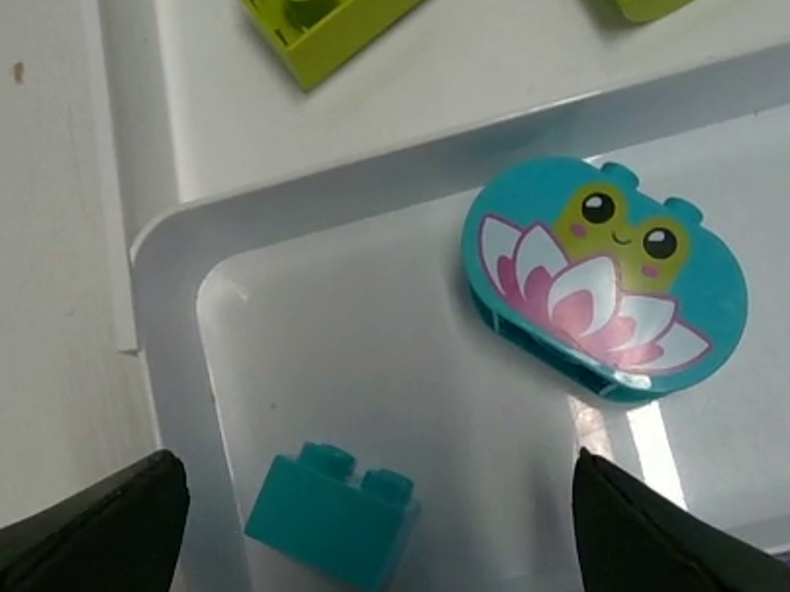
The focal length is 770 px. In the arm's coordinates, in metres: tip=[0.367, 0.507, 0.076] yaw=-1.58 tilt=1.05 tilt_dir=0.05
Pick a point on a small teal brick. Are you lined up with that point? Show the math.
Small teal brick: at (342, 526)
Where the gripper would land if it went straight down: (392, 476)
Error right in the picture ≈ -0.011 m
Error up in the picture ≈ -0.011 m
Picture right, in the arm's axes = (cos(yaw), sin(yaw)) = (cos(-1.58), sin(-1.58)) = (-0.009, -1.000)
Picture up, in the arm's axes = (-sin(yaw), cos(yaw)) = (1.000, -0.009)
Move = error right × picture right + error up × picture up = -0.011 × (-0.009, -1.000) + (-0.011) × (1.000, -0.009) = (-0.011, 0.011) m
New position = tip + move = (0.367, 0.507) + (-0.011, 0.011) = (0.356, 0.518) m
Distance to move = √((-0.011)² + 0.011²) = 0.016 m
Lined up (within 0.02 m)? 0.016 < 0.02, so yes
